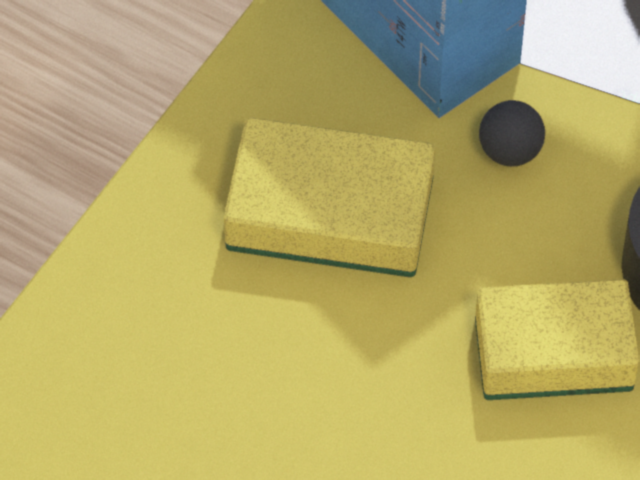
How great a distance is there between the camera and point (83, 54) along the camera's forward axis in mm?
2687

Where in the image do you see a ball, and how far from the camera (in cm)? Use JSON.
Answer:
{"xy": [512, 133], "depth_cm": 179.4}

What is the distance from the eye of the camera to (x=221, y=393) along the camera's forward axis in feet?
5.719

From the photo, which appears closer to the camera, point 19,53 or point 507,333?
point 507,333

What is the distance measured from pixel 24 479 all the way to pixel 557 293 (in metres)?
0.322

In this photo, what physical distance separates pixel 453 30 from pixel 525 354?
0.199 meters

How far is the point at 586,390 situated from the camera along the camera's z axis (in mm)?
1738

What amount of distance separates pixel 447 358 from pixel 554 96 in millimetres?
197

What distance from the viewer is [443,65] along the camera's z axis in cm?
179.5

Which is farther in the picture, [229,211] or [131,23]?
[131,23]

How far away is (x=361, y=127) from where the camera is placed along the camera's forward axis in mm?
1840

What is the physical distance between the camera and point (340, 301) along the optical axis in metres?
1.776

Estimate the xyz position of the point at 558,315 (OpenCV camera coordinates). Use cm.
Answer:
(13.6, 4.3, 173.0)

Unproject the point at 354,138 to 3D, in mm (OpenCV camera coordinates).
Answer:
(20, -60, 1793)

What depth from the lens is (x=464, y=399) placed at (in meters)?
1.741

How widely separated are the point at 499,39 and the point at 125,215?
24.8cm

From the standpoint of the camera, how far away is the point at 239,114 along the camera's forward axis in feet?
6.054

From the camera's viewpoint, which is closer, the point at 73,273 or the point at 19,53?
the point at 73,273
